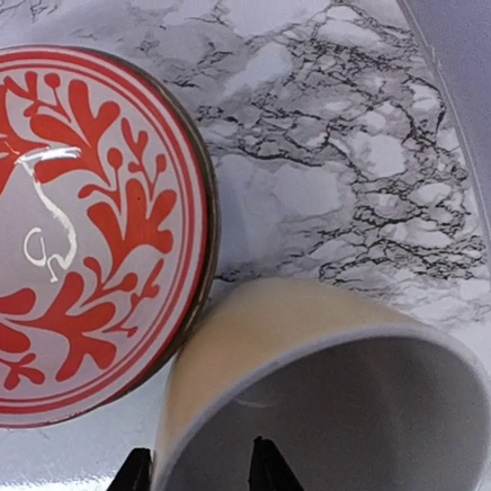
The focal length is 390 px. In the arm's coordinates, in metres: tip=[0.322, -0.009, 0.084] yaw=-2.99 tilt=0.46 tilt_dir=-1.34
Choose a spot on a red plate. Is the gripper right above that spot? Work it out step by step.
Red plate: pixel (35, 230)
Spot straight below the gripper: (200, 381)
Gap right in the picture ≈ -0.064 m
Gap up in the picture ≈ 0.067 m
Picture right, in the arm's axes = (cos(yaw), sin(yaw)) = (cos(-2.99), sin(-2.99)) = (-0.989, -0.151)
Picture up, in the arm's axes = (-sin(yaw), cos(yaw)) = (0.151, -0.989)
Move = gap right × picture right + gap up × picture up = -0.064 × (-0.989, -0.151) + 0.067 × (0.151, -0.989) = (0.073, -0.057) m
Goal = tip + move = (0.322, -0.009) + (0.073, -0.057) = (0.395, -0.066) m
Distance to move = √(0.073² + (-0.057)²) = 0.093 m
Lined up (within 0.02 m)? 0.093 ≥ 0.02, so no
